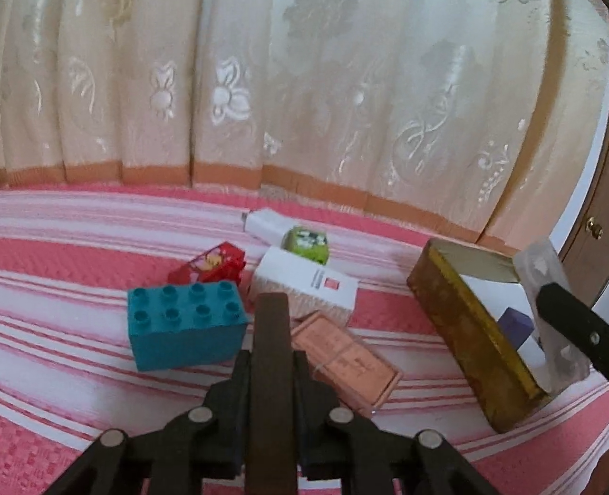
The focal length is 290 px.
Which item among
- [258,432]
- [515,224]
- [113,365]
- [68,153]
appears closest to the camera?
[258,432]

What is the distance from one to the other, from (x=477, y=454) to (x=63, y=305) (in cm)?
31.4

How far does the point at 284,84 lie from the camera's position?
1.079 feet

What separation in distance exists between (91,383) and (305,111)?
35.7 centimetres

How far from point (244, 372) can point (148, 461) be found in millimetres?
48

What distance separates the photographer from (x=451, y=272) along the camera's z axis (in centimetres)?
24.0

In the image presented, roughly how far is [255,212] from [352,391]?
0.662ft

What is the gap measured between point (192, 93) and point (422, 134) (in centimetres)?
30.4

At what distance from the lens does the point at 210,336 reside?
13.9 cm

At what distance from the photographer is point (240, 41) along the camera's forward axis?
25.0 cm

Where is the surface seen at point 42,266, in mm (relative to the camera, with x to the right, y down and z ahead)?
(-221, 8, 172)

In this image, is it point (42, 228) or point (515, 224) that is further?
point (515, 224)

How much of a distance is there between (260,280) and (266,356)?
0.330 feet

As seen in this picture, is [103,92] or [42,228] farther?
[103,92]

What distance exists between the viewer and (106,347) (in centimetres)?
13.9

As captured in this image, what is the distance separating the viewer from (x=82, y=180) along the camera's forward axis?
12.14 inches

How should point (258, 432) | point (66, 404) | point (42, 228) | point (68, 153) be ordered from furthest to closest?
point (68, 153), point (42, 228), point (66, 404), point (258, 432)

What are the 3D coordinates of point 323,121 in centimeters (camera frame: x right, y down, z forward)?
(2.7, -16.1, 34.7)

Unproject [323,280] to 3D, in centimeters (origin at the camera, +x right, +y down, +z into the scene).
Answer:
(1.5, 2.4, 21.5)

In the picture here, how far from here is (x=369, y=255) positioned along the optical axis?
329 millimetres

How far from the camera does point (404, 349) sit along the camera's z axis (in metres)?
0.211

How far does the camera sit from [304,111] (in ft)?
1.129

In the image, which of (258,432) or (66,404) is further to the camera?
(66,404)
